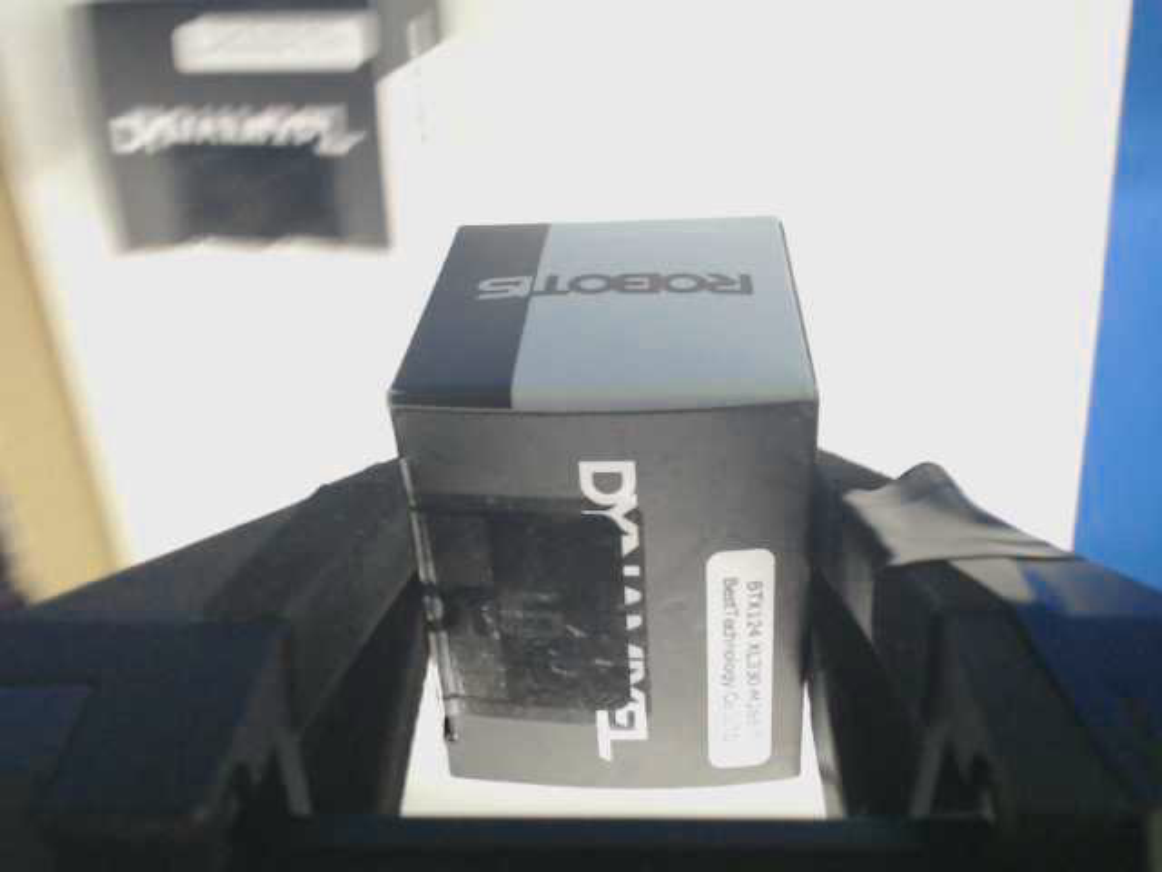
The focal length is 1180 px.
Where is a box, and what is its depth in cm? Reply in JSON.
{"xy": [607, 404], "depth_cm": 11.9}
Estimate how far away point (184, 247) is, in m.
0.230
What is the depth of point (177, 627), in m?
0.090
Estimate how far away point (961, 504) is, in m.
0.121
